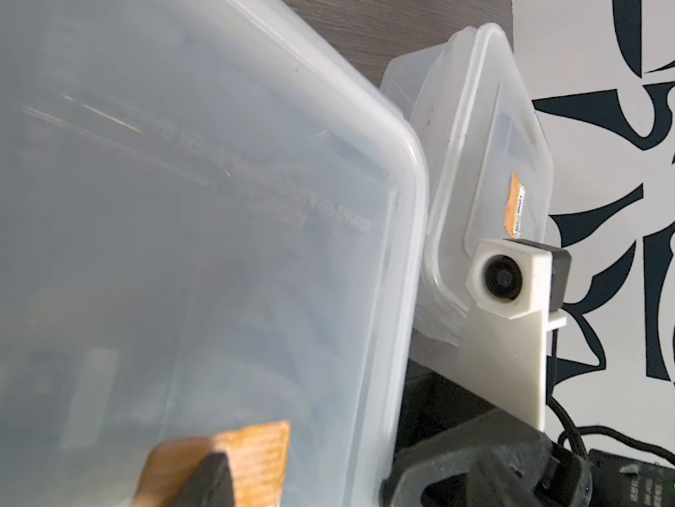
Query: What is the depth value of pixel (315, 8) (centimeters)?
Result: 25.8 cm
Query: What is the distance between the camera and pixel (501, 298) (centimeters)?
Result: 19.2 cm
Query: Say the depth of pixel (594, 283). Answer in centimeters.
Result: 56.8 cm
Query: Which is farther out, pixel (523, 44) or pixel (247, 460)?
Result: pixel (523, 44)
